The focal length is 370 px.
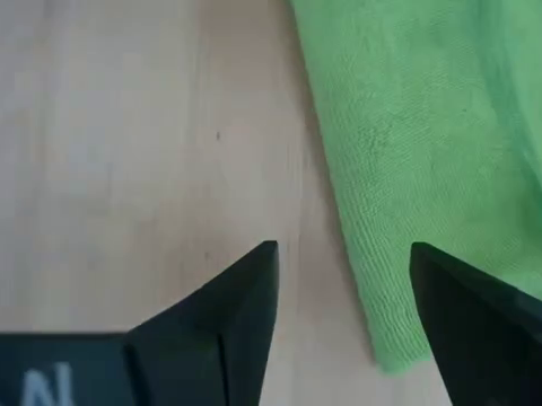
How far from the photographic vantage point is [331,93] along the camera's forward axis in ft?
0.526

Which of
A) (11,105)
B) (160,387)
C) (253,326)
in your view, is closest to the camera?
(160,387)

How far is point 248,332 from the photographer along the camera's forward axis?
0.081 m

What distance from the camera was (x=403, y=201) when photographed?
6.51 inches

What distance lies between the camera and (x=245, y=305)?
7.7cm

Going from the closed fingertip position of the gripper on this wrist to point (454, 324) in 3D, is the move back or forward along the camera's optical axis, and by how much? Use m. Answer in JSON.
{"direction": "back", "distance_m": 0.033}

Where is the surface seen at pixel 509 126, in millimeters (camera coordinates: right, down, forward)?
(125, -40, 180)

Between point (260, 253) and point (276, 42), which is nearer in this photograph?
point (260, 253)

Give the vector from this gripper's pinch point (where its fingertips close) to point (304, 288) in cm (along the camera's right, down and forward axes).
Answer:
(-0.6, 1.7, 4.7)

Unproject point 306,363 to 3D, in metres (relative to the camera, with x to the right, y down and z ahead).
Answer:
(0.015, 0.068, 0.153)

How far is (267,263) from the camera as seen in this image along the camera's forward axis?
94mm

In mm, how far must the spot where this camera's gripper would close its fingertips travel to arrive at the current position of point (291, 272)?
49

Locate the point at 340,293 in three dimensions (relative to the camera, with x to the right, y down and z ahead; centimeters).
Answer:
(3.1, 4.0, 15.9)

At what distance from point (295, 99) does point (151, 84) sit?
0.058 m

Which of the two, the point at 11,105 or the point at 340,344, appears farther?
the point at 340,344

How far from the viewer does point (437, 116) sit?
0.172 m

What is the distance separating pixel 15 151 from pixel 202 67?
0.073 metres

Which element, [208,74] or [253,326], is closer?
[253,326]

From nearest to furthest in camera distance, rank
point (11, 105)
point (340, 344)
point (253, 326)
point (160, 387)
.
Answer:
1. point (160, 387)
2. point (253, 326)
3. point (11, 105)
4. point (340, 344)

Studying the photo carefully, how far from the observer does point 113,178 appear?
14.1cm

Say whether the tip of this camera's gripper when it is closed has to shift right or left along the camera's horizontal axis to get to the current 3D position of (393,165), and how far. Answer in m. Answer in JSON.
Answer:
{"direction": "right", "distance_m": 0.036}

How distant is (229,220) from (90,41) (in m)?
0.084

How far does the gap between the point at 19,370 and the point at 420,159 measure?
16.6 cm

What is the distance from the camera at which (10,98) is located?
135 mm

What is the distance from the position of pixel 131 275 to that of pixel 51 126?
6.0 centimetres

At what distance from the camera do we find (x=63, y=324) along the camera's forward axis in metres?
0.134

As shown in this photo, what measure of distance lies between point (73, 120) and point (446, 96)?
163 millimetres
